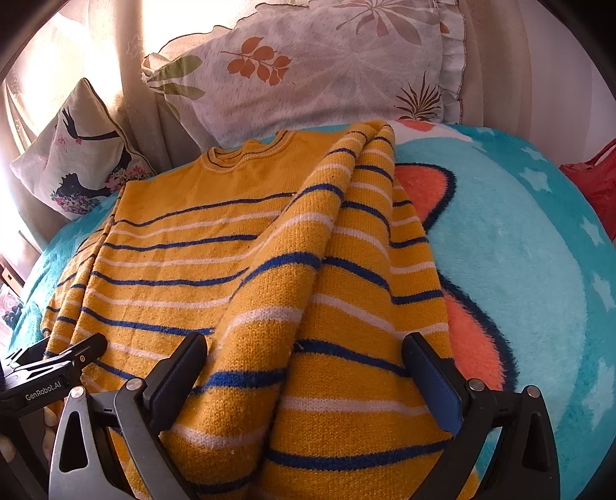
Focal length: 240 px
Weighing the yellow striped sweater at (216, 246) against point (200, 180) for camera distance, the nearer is the yellow striped sweater at (216, 246).
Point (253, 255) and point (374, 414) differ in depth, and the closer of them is point (374, 414).
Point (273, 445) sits 6 cm from the camera.
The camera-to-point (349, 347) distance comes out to 8 cm.
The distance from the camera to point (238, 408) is 6 cm.
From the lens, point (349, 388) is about 7 cm away.
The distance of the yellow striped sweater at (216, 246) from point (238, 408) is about 14 cm.
